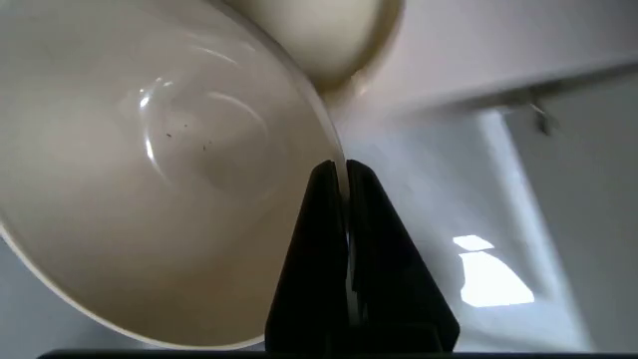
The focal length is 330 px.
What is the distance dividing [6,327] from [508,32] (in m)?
0.761

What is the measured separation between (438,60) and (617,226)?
254 millimetres

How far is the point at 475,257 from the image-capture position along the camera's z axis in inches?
24.06

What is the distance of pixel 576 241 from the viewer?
402 millimetres

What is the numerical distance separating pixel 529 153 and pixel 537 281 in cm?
29.6

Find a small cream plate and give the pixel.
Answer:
(319, 34)

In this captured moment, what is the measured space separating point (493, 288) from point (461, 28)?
55.0 cm

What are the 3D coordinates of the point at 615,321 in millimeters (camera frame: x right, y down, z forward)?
(354, 172, 388)

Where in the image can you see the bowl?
(169, 161)

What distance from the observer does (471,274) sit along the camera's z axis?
24.27 inches

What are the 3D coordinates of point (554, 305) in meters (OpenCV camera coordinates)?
(0.434, 0.235, 0.596)

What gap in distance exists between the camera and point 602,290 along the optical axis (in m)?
0.388

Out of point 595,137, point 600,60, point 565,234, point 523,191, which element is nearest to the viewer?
point 600,60

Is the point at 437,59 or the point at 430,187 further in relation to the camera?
the point at 430,187

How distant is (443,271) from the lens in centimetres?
63.0

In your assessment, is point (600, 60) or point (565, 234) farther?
point (565, 234)

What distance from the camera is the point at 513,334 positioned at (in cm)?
61.7

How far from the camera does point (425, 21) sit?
0.748 feet

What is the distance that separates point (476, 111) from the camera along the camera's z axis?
0.477 meters
